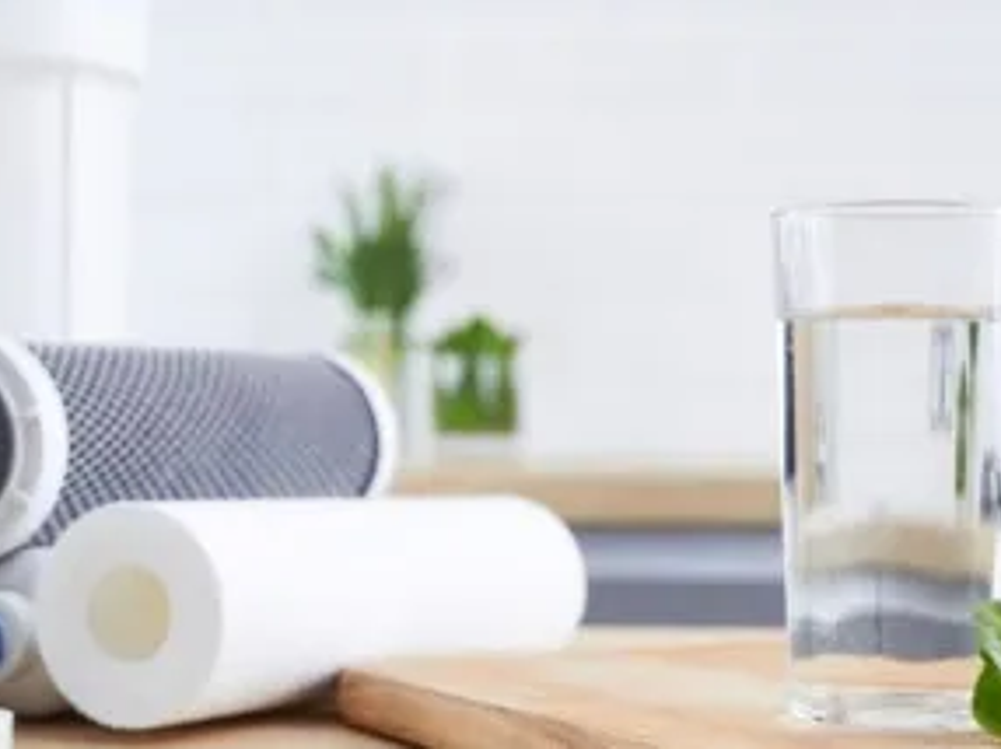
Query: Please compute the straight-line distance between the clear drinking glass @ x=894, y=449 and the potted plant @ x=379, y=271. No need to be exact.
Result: roughly 5 ft
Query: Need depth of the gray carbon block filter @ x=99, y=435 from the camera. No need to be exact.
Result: Looks like 4 ft.
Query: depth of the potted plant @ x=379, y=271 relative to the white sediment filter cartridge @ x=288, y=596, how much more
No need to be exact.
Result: Estimated 5 ft.
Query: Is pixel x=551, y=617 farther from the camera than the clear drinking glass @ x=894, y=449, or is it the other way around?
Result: I think pixel x=551, y=617.
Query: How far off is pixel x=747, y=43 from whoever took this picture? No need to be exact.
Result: The camera is 9 ft from pixel x=747, y=43.
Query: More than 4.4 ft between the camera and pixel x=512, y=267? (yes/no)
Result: yes
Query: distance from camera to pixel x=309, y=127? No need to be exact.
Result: 10 ft.
